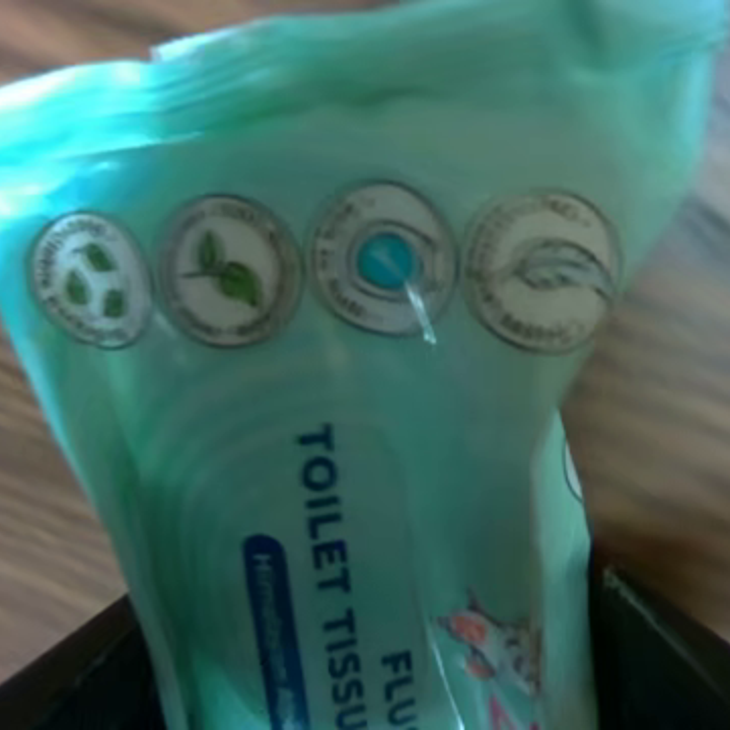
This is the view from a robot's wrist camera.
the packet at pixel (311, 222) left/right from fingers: Left: 0.01 m
